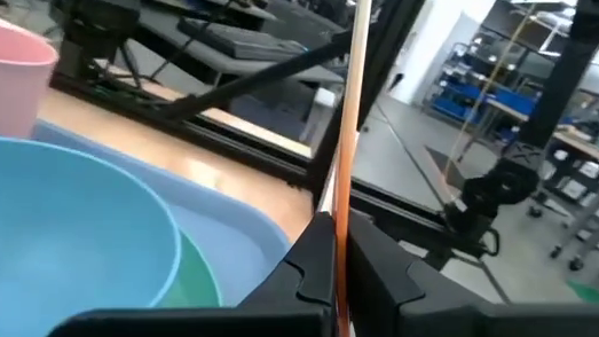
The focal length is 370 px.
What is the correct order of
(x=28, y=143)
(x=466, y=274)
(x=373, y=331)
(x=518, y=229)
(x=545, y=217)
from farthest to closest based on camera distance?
(x=545, y=217) → (x=518, y=229) → (x=466, y=274) → (x=28, y=143) → (x=373, y=331)

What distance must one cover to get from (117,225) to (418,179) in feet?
12.645

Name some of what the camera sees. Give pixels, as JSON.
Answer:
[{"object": "spoon", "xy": [352, 122]}]

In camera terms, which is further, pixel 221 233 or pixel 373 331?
pixel 221 233

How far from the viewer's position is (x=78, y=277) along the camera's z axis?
21.6cm

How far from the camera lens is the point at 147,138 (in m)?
0.468

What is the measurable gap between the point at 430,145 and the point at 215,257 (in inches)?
206.39

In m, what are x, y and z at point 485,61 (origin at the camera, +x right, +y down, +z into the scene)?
(2.679, -1.548, 5.299)

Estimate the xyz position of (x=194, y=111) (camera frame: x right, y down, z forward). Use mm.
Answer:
(-141, -76, 494)

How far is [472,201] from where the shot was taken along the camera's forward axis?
1.810 ft

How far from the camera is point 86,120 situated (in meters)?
0.442

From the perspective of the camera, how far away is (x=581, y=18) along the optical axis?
1.543ft

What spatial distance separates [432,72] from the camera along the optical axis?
5551mm

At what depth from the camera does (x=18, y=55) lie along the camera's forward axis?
0.957 feet

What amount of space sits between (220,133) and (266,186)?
0.113m

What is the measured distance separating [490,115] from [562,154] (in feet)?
4.181

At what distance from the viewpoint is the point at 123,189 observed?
22.5 cm

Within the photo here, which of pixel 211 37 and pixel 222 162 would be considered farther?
pixel 211 37
